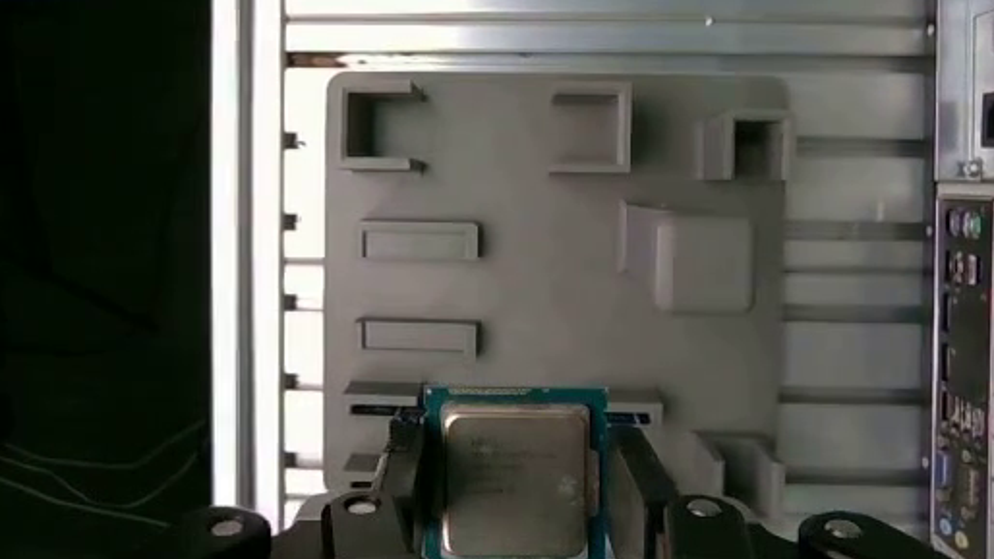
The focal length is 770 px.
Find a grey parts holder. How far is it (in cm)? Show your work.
Position in the image: (480, 267)
Opposite edges: (325, 280), (782, 280)
Span in pixels = 782 - 325 = 457 px
True span ~ 21.7 cm
Depth = focal length * true span / span in pixels = 770 * 21.7 / 457 = 36.6 cm
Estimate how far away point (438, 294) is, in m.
0.36
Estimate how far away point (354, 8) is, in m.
0.37
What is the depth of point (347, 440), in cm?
37.2
